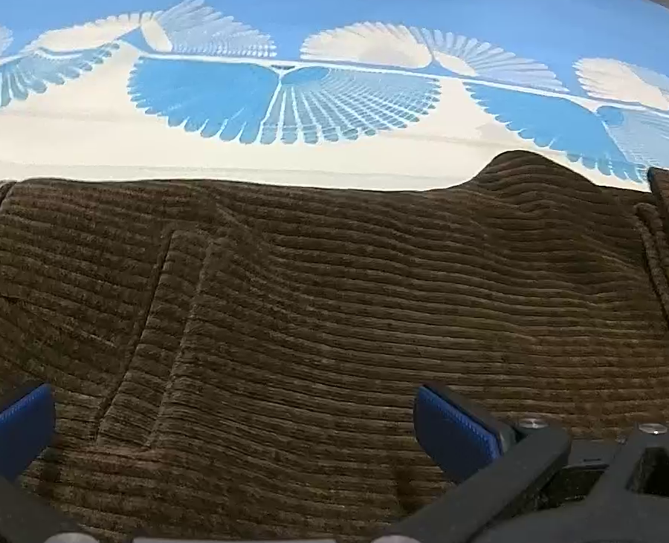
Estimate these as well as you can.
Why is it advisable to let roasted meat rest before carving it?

Resting allows the juices to redistribute, so that less liquid is lost when the meat is cut.

What is the Euclidean distance between the spot at (139, 290) and the pants at (328, 315)?

Estimated: 7.5 cm.

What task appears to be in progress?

The gripper appears to be positioned to handle a piece of clothing, possibly to fold or arrange it.

Can you tell how far the pants at (328, 315) is from the camera?

I'd estimate 22.1 cm.

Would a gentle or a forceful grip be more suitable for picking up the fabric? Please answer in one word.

Gentle

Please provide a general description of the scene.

A brown, ribbed fabric item covers most of the view, with a raised fold near its upper right. Behind it is a blue and white surface decorated with fan-shaped patterns. Two dark gripper fingers with blue pads are visible along the lower part of the image.

